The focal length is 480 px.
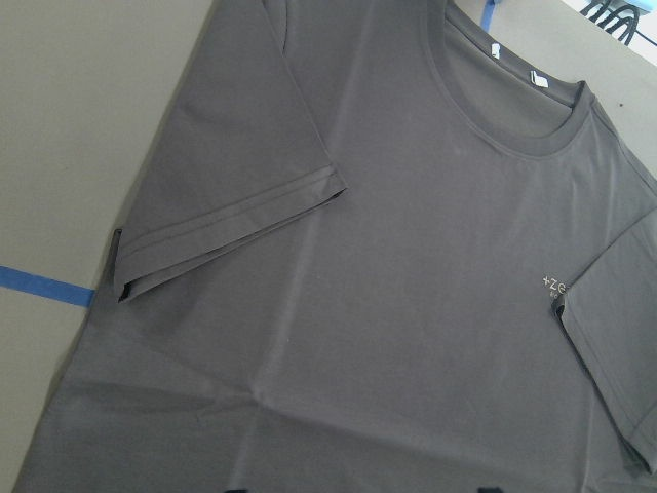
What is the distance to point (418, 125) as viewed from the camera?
14.85 inches

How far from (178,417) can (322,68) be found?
25.4 centimetres

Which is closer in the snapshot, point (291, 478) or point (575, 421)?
point (291, 478)

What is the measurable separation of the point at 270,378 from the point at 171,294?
0.258 ft

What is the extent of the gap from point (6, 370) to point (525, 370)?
1.155ft

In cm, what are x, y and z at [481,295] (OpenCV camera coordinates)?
(12.0, 3.6, 37.6)

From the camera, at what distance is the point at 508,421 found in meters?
0.367

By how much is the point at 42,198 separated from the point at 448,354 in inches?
11.12

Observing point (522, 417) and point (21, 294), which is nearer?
point (21, 294)

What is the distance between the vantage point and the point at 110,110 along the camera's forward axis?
283 mm

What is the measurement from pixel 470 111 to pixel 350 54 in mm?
116

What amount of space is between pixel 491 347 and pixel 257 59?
275mm

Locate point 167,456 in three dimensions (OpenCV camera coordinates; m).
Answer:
(-0.089, 0.115, 0.264)

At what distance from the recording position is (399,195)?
359 millimetres

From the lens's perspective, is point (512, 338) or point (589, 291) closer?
point (512, 338)

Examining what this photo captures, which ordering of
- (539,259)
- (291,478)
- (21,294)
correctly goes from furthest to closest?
(539,259)
(291,478)
(21,294)

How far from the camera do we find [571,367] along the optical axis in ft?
1.325

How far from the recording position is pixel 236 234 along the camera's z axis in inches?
11.84

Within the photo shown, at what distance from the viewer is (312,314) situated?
1.029 ft

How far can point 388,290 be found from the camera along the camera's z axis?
0.341 meters

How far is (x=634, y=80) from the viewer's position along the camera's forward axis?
0.513m

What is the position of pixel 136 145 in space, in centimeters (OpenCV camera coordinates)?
(-11.5, -6.2, 28.6)

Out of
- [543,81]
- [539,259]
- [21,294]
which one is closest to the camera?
[21,294]
